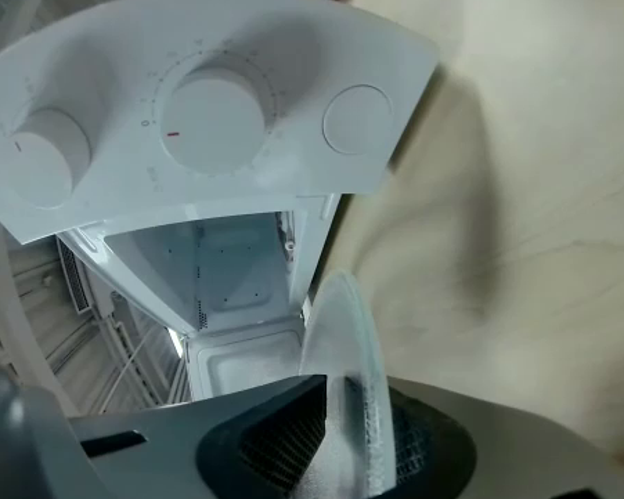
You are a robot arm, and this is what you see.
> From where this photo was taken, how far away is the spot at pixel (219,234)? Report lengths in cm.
about 50.9 centimetres
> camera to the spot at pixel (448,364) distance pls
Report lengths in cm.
about 10.4 centimetres
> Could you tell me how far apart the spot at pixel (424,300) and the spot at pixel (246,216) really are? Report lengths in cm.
about 47.2 centimetres
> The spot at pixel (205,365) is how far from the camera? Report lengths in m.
about 0.334 metres
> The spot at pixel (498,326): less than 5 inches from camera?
yes
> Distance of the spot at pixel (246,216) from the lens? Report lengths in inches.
about 20.3 inches
